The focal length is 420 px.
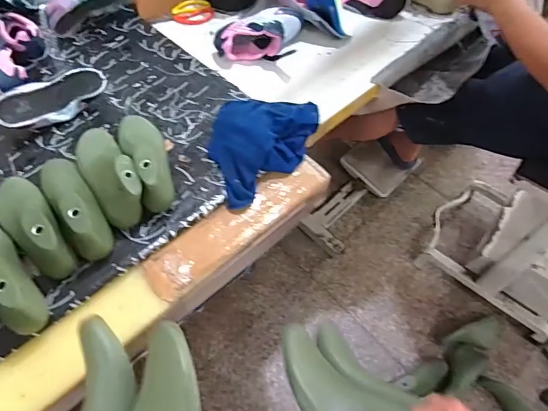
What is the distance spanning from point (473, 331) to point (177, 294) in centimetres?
111.3

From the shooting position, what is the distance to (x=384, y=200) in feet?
5.24

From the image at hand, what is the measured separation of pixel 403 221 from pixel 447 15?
2.376 ft

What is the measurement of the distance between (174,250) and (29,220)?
0.21 metres

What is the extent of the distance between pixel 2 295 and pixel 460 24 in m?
1.06

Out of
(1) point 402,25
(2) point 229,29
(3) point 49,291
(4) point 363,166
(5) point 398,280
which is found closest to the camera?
(3) point 49,291

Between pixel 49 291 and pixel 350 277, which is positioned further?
pixel 350 277

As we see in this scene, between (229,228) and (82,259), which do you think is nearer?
(82,259)

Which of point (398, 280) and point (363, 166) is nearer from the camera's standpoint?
point (398, 280)

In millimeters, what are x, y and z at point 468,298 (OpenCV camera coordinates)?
(608, 285, 1413)

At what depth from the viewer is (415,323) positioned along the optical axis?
55.00 inches

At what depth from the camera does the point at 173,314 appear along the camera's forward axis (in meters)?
0.61

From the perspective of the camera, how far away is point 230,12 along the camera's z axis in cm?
103.2

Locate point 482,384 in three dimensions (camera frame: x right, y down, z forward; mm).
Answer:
(582, 498, 1293)

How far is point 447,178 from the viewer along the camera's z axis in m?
1.78

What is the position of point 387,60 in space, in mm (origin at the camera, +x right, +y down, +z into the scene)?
(247, -320, 917)

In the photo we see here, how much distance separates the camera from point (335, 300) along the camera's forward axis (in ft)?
4.60

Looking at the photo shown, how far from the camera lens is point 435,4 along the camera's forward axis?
103.1 centimetres

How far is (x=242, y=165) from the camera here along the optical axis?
70.0cm

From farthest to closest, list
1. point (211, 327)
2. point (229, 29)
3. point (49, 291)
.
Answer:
point (211, 327) > point (229, 29) > point (49, 291)

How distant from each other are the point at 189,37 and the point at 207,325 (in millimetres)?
845

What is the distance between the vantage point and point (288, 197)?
0.72 metres

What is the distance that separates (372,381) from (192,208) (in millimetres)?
349
